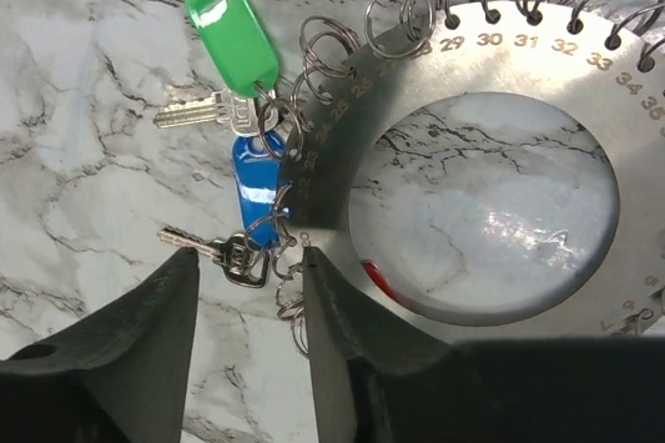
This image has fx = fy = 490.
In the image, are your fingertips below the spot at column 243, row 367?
no
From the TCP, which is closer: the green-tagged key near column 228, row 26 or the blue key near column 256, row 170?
the blue key
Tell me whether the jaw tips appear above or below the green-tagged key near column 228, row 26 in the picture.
below
